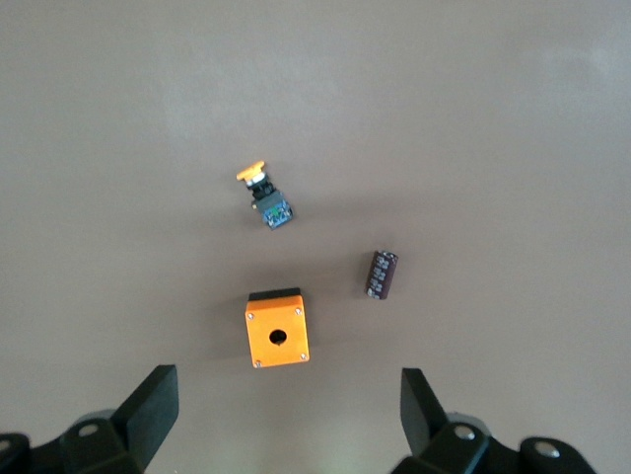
Could you figure out which of the spot at pixel (548, 318) and the spot at pixel (220, 89) is farther away?
spot at pixel (548, 318)

the depth at the small black ribbed block seen at (382, 273), in inches? Leave out the unit.
20.2

Checking: how far is the spot at pixel (206, 429) from my camera right now, in inches? Leave out the unit.
22.4

